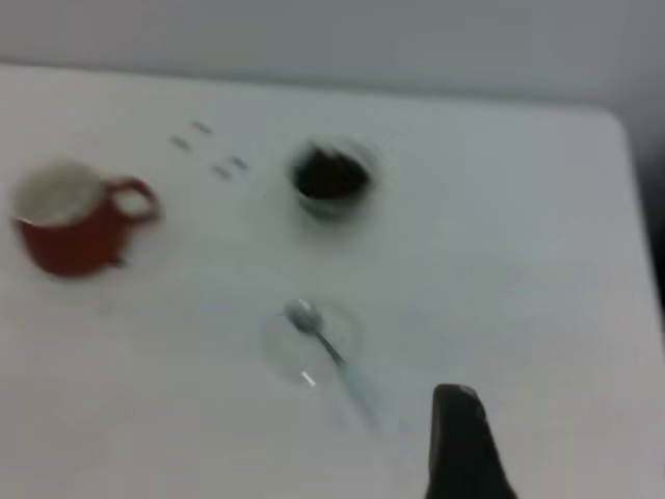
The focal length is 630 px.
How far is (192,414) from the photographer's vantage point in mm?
533

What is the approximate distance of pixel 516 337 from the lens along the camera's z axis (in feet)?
1.878

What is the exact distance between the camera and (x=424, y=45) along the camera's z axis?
2.332 feet

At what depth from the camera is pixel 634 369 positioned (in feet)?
1.818

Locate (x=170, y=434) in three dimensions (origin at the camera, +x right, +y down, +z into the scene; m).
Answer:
(-0.128, 0.147, 0.523)

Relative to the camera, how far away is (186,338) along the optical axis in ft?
1.879

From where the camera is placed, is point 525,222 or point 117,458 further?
point 525,222

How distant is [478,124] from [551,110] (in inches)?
3.50

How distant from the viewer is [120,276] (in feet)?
2.004

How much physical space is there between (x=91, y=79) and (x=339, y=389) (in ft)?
1.635

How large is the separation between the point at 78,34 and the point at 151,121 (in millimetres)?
141

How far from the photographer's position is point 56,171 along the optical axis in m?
0.575

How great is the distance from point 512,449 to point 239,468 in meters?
0.221

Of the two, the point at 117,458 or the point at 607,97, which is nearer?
the point at 117,458

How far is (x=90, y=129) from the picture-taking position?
72.5cm

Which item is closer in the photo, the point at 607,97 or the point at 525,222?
the point at 525,222

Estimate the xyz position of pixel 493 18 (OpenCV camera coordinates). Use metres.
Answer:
(0.175, -0.250, 0.674)

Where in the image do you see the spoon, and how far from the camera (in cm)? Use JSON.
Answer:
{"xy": [317, 334], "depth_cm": 57.3}
